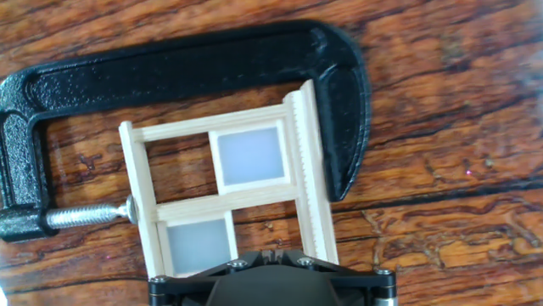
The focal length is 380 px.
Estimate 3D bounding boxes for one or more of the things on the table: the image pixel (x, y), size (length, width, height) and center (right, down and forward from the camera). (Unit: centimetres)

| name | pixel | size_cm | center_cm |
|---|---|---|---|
| wooden miniature window frame | [295, 119] | [14.8, 13.0, 2.7] | [-3.1, 2.7, 30.0] |

